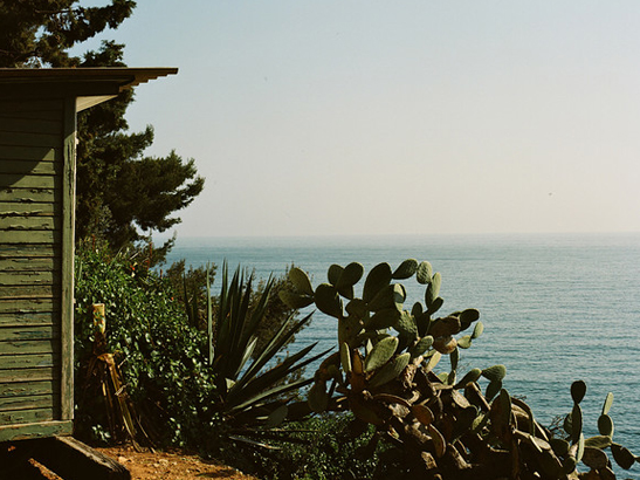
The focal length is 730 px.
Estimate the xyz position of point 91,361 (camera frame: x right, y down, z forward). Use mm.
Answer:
(-1957, 1039, 6247)

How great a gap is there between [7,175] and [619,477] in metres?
30.6

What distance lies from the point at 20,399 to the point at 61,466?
0.53 m

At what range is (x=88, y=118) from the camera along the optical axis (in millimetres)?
18780

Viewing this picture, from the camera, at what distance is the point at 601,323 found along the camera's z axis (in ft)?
244

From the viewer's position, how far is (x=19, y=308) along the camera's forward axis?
4.95m

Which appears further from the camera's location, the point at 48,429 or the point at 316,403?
the point at 48,429

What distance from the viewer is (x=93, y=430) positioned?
20.2 ft

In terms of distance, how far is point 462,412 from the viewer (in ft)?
14.5

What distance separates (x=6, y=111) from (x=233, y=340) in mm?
3272

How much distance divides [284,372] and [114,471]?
9.67 feet

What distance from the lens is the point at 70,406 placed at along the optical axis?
5.08m

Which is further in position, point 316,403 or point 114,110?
point 114,110

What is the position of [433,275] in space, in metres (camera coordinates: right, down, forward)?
(0.78, 0.24, 5.01)

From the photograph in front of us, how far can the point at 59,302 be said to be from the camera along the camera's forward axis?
199 inches

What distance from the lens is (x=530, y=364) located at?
53746 mm

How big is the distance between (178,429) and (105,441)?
24.5 inches

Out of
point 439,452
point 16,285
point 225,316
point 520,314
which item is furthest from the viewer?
point 520,314

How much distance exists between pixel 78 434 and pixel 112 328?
0.99 metres

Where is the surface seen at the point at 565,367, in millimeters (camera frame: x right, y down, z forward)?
(17781, 9189, 53185)

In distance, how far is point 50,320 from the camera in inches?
198

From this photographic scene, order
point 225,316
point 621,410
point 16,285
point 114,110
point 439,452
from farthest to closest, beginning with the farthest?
point 621,410 > point 114,110 > point 225,316 > point 16,285 > point 439,452

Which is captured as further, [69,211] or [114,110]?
[114,110]
